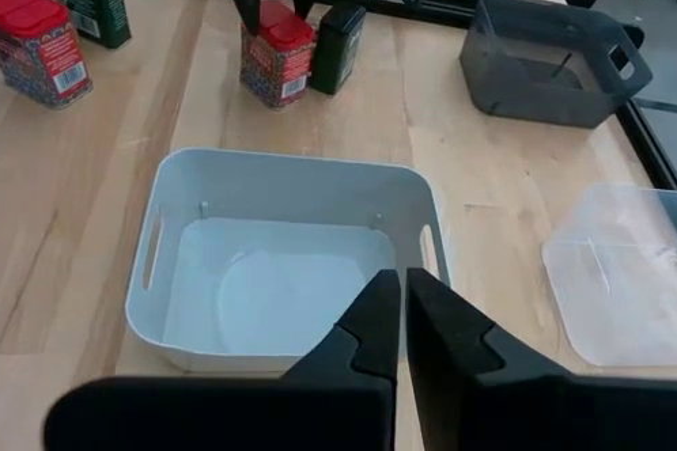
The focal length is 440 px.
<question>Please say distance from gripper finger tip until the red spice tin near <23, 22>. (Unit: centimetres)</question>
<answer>Around 38.7 cm to the red spice tin near <23, 22>.</answer>
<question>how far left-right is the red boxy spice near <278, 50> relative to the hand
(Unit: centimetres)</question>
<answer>Approximately 8.4 cm to the left.</answer>
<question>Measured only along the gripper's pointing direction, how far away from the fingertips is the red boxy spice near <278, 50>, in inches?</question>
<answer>Approximately 12.8 in.</answer>
